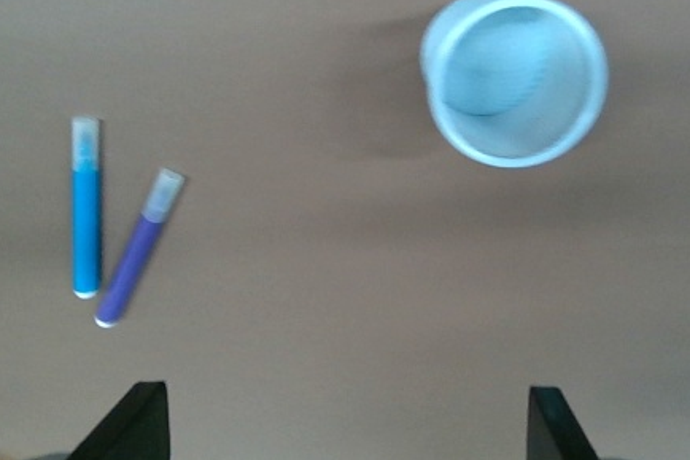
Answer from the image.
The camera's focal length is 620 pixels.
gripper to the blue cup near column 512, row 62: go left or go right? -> Right.
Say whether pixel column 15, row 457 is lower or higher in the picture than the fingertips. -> Pixel column 15, row 457 is lower in the picture.
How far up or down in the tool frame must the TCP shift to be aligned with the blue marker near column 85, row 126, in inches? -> You'd move 2.5 in up.
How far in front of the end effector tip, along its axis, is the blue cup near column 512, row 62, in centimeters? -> 25.9 cm more.
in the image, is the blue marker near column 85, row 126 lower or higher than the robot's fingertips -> The blue marker near column 85, row 126 is higher in the image.
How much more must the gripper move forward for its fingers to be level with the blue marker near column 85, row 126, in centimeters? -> Roughly 25.4 cm ahead of the tips.
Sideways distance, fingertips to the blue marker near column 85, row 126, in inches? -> About 7.6 in to the left, I think.
